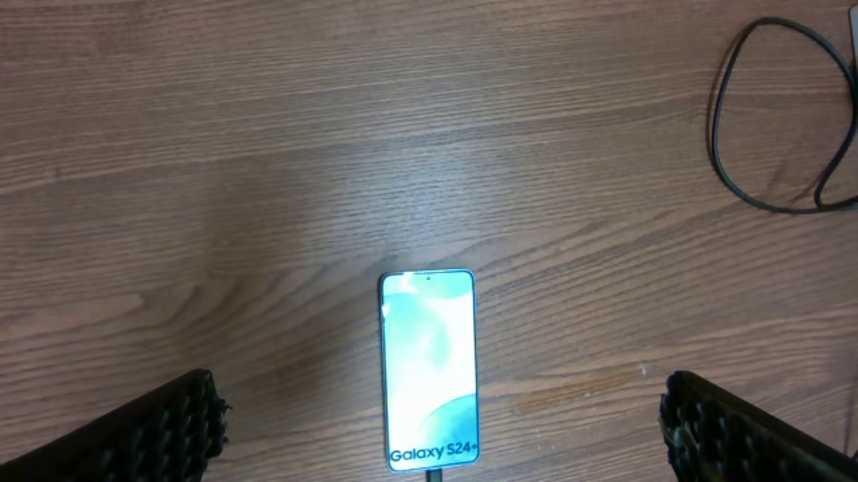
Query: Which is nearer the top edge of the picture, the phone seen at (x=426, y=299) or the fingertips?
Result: the phone seen at (x=426, y=299)
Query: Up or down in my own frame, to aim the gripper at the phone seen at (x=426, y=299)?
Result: down
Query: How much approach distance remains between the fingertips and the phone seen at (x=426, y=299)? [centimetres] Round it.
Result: 22
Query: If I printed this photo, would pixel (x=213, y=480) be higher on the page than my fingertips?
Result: no
